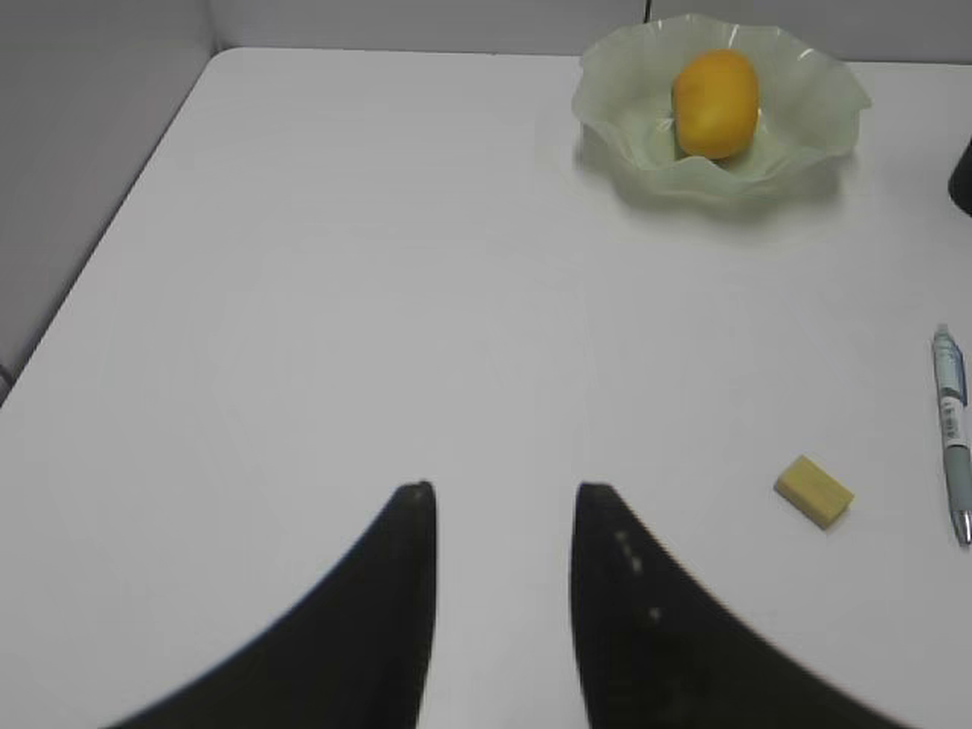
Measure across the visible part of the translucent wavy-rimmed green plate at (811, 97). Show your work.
Real span ≈ 19.9 cm
Edges: (574, 97), (858, 113)
Span in pixels = √((858 − 574)² + (113 − 97)²) = 284 px
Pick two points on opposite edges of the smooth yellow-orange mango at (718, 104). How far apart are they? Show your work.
Real span ≈ 6.0 cm
Edges: (675, 104), (758, 104)
Span in pixels = 758 − 675 = 83 px
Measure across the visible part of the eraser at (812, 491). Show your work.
Real span ≈ 2.3 cm
Edges: (799, 508), (827, 474)
Span in pixels = √((827 − 799)² + (508 − 474)²) = 44 px
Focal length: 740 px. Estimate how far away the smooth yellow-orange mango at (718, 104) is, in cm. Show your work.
Depth = focal length × real span ÷ span in pixels = 740 × 6.0 ÷ 83 = 53.5 cm
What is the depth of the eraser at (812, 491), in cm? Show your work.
Depth = focal length × real span ÷ span in pixels = 740 × 2.3 ÷ 44 = 38.7 cm
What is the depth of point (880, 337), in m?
0.46
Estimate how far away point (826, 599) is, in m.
0.35
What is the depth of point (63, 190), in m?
0.49
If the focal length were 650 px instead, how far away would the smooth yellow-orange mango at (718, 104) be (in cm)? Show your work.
Depth = focal length × real span ÷ span in pixels = 650 × 6.0 ÷ 83 = 47.0 cm
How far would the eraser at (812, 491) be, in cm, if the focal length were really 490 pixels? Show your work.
Depth = focal length × real span ÷ span in pixels = 490 × 2.3 ÷ 44 = 25.6 cm
